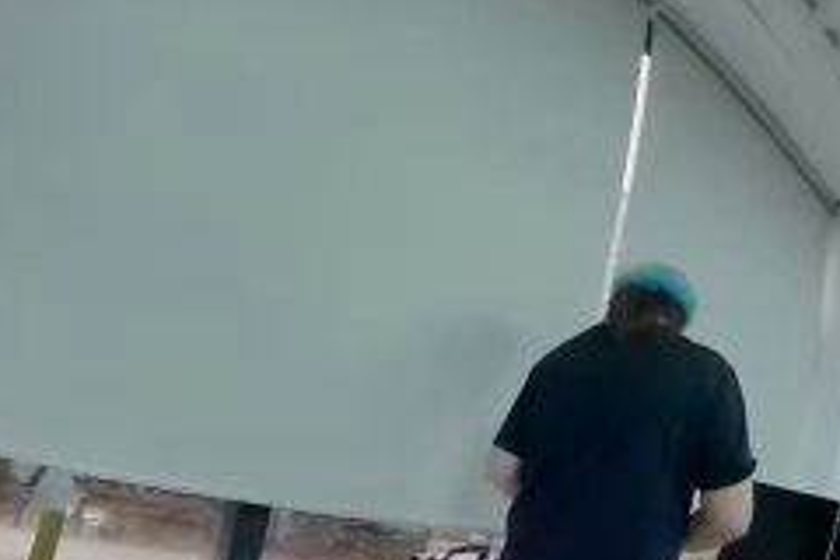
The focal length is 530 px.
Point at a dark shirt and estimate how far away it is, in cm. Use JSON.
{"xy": [621, 425], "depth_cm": 90.0}
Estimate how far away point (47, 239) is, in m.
0.832
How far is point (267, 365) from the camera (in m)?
1.046
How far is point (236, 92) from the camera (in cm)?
96.6
